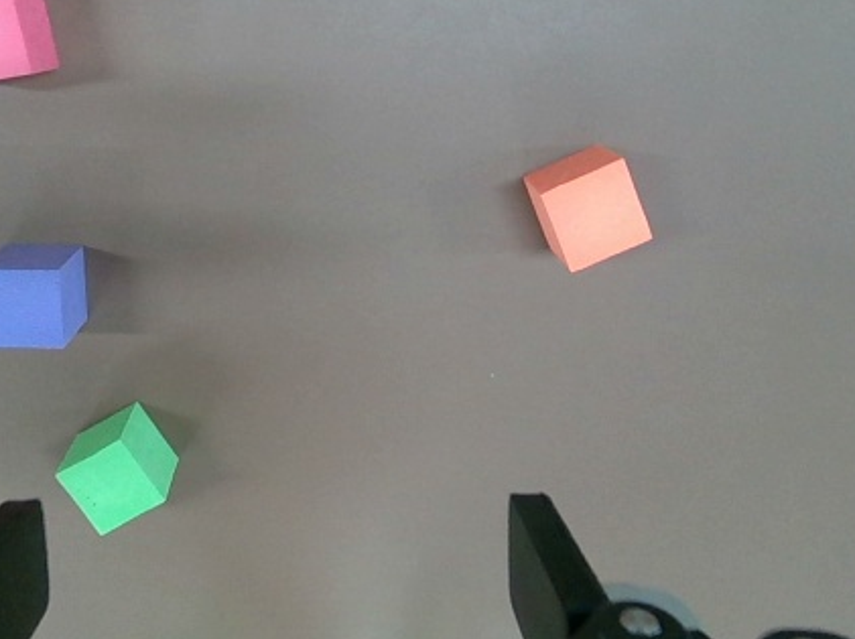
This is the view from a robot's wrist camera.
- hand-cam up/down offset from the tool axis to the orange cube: 3.9 cm up
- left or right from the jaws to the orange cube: Right
